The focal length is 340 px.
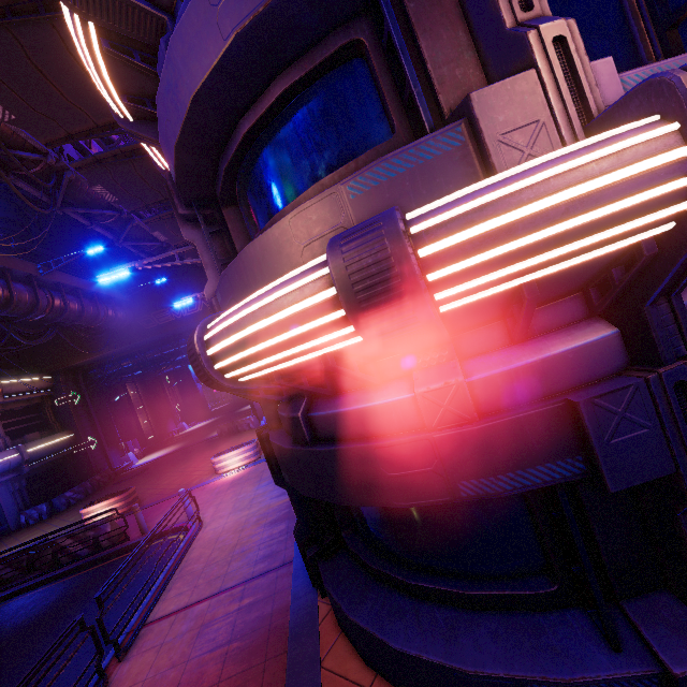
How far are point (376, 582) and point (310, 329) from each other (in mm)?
3976

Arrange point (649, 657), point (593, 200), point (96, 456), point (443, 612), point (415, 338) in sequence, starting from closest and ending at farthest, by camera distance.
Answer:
point (593, 200) → point (415, 338) → point (649, 657) → point (443, 612) → point (96, 456)

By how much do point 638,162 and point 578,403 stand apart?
162 cm

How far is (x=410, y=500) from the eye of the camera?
3227 mm

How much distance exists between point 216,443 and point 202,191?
75.5 ft

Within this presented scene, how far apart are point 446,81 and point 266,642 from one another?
7.70m

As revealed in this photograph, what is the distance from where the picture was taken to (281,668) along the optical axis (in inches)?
190

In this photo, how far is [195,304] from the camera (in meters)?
27.2

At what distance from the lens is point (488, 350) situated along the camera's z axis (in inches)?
122

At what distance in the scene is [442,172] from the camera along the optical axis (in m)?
2.76

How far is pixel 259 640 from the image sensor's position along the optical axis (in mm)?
5477

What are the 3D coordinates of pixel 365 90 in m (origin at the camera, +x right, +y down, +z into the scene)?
(0.23, -2.62, 3.55)

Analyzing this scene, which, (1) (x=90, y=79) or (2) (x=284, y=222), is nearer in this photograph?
(2) (x=284, y=222)

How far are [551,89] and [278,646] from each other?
7.44 meters

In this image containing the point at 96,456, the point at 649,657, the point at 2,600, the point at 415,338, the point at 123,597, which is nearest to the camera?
the point at 415,338

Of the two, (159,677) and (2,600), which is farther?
(2,600)

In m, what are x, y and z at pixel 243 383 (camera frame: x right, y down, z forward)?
(-1.10, 0.44, 3.77)

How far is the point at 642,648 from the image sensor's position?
2926 millimetres

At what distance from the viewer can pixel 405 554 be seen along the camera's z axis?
4.38 metres

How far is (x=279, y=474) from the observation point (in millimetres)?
5844

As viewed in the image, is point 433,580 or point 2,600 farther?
point 2,600

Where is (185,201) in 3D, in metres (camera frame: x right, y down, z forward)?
(-2.58, -2.32, 5.59)

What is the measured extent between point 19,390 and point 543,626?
102 feet
